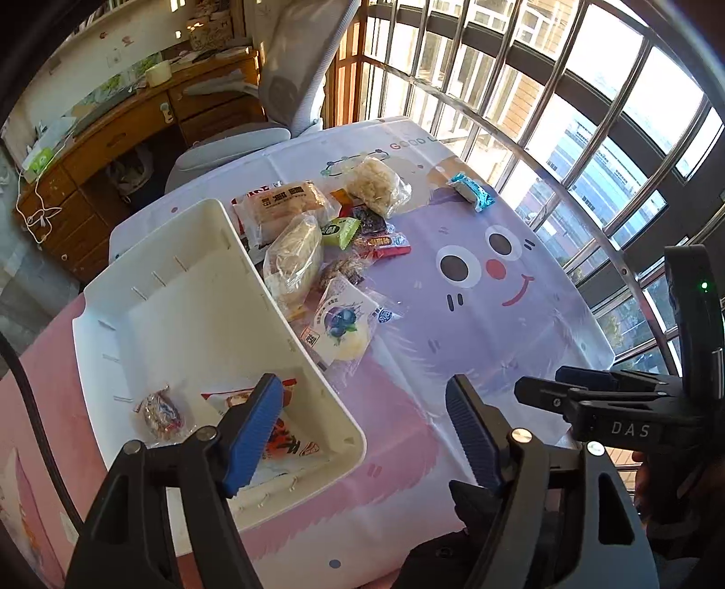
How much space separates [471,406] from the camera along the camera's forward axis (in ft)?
0.294

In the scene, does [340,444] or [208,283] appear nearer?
[340,444]

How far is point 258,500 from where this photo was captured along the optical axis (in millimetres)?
223

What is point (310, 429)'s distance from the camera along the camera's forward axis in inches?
9.19

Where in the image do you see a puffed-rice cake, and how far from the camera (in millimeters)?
[376,184], 340 millimeters

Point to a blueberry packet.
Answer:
(340, 322)

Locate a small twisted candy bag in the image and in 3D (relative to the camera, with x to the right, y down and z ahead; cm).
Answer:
(159, 410), at (-21.6, 11.1, 22.8)

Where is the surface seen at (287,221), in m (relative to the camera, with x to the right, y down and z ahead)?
(-0.083, -0.097, 0.298)

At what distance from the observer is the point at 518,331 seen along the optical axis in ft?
1.062

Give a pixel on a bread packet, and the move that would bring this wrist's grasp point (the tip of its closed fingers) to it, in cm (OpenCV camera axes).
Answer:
(286,206), offset (-8.7, -15.2, 17.3)

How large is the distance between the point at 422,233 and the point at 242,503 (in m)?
0.405

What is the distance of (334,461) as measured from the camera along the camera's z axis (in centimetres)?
23.0

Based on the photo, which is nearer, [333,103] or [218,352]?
[218,352]

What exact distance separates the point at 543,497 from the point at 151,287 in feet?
1.384

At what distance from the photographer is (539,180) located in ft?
1.383

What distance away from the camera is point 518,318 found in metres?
0.331

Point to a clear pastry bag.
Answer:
(295, 258)

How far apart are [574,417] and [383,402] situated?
204 mm

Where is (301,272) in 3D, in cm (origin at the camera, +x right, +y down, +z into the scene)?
(-5.8, -3.5, 27.1)

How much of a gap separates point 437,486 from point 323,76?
27.99 inches

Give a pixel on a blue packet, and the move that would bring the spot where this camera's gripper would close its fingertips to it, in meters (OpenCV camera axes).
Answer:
(471, 193), offset (0.175, -0.214, 0.257)

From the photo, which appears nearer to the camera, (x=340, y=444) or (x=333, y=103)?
(x=340, y=444)

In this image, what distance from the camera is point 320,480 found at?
19.4 cm
